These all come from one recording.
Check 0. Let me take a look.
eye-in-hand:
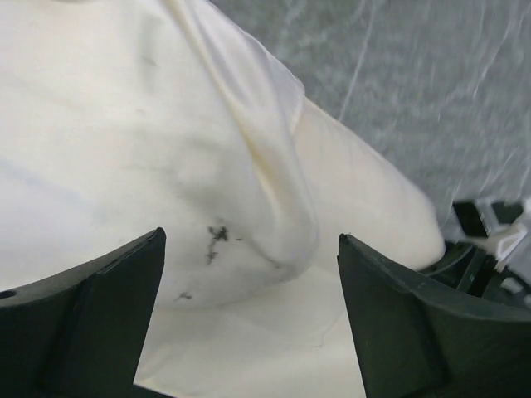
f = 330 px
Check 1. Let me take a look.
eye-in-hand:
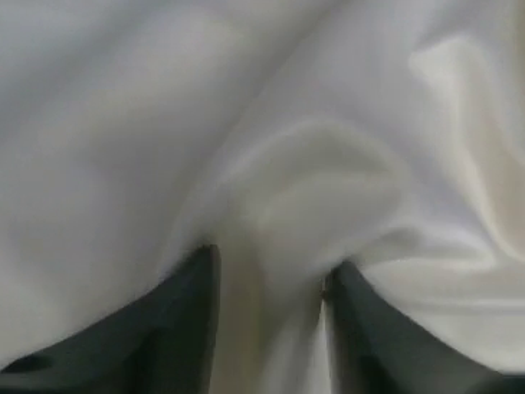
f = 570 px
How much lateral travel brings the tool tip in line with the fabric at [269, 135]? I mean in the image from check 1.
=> Left: 0.1 centimetres.
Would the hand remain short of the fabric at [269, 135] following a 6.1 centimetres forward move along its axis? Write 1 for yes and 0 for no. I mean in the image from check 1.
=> 0
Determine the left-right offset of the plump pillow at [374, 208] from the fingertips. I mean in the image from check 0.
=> Right: 10.4 centimetres.
